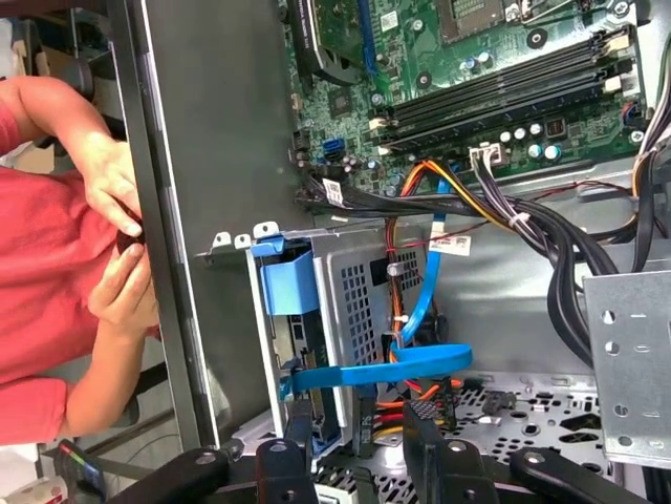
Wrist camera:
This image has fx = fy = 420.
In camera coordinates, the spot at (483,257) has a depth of 0.308 m.
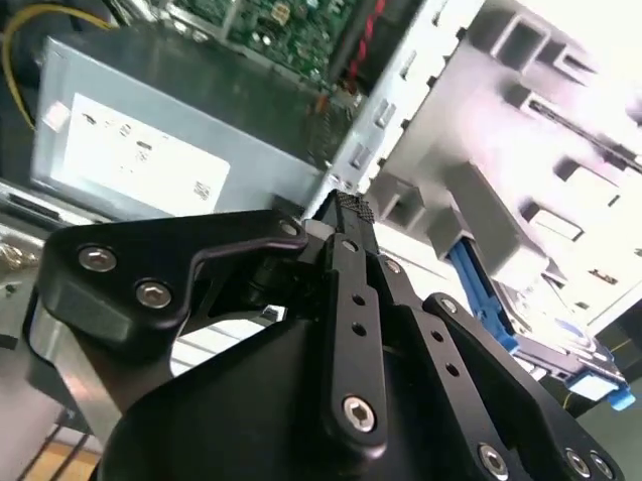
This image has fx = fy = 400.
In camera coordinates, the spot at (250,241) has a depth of 0.098 m.
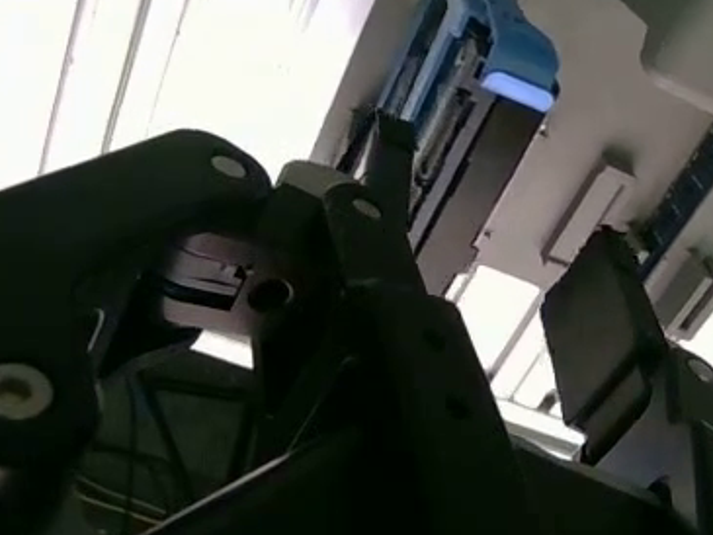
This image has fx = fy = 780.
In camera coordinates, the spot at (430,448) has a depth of 0.073 m.
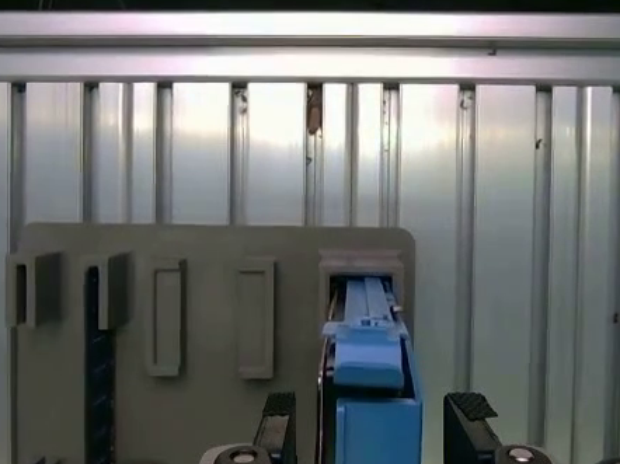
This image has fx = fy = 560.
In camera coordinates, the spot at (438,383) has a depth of 0.295 m.
